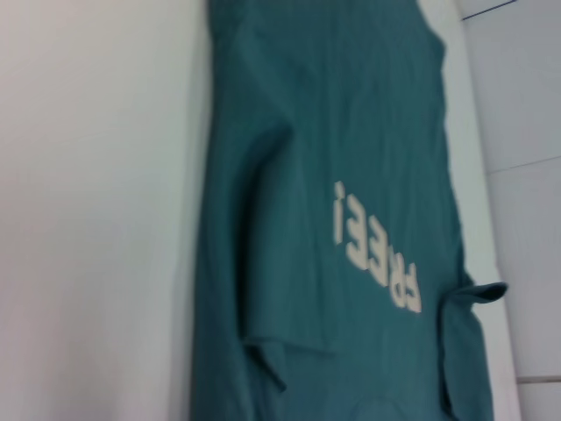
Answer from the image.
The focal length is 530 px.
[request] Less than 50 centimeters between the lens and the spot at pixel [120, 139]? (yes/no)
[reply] yes
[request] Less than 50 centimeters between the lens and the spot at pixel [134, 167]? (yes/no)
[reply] yes
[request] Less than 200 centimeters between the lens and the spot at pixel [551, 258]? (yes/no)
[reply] yes
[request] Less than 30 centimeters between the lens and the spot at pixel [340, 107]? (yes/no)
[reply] no
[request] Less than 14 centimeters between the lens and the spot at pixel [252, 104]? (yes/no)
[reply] no
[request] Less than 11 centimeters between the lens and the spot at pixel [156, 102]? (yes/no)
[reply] no
